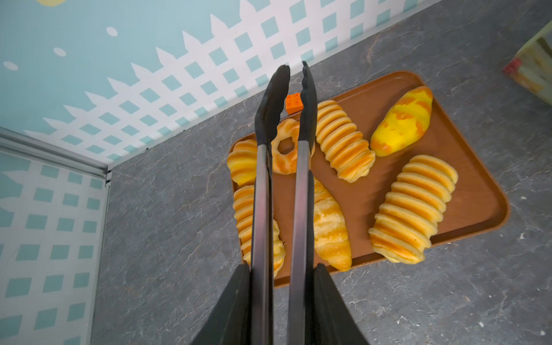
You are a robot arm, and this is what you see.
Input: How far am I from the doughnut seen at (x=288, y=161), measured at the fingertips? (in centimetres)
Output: 25.5 cm
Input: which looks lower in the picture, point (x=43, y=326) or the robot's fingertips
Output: point (x=43, y=326)
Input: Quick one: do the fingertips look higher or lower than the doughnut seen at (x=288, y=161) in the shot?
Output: lower
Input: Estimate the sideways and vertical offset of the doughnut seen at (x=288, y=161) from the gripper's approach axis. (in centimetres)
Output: 1.9 cm right and 5.7 cm down
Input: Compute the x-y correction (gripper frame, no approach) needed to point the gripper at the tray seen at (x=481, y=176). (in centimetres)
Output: 28.4 cm right and 4.5 cm down
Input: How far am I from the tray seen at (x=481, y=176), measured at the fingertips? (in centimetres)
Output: 33.4 cm
